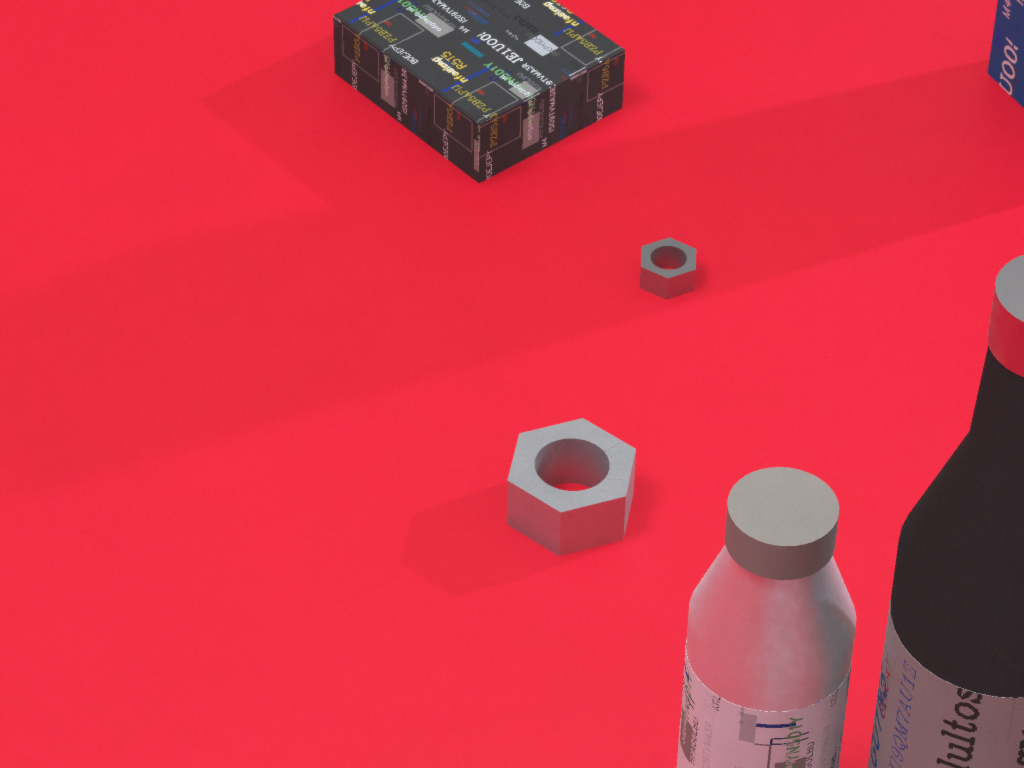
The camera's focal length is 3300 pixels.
The box near (480, 74) sits 120.1 centimetres from the camera.
The distance between the camera and the nut near (668, 258) comes out to 116.5 centimetres.
In camera coordinates, the surface at (566, 454) has a depth of 107.8 centimetres.
The estimated depth of the surface at (555, 450) from the camera is 107.5 centimetres.
The 3D distance between the surface at (301, 421) and the box near (480, 74) comes to 16.7 centimetres.
distance from the surface at (413, 44) to the bottle near (769, 633) is roughly 39.1 centimetres
